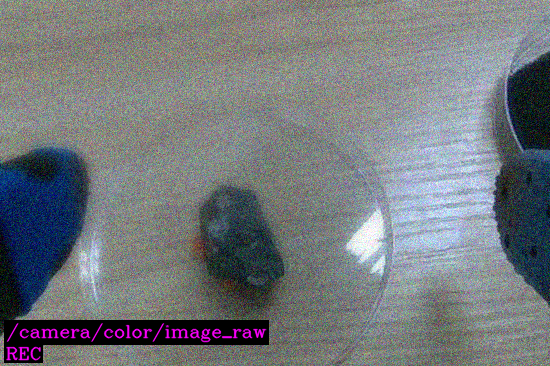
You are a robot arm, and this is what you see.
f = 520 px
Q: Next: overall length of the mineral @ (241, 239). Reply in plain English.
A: Lengthwise, the mineral @ (241, 239) comes in at around 3.0 cm.
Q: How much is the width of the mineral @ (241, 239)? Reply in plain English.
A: The real width of the mineral @ (241, 239) is roughly 2.0 cm.
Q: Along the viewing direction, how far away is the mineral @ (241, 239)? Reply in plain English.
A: Looking through the camera, the mineral @ (241, 239) is about 14.1 cm away.
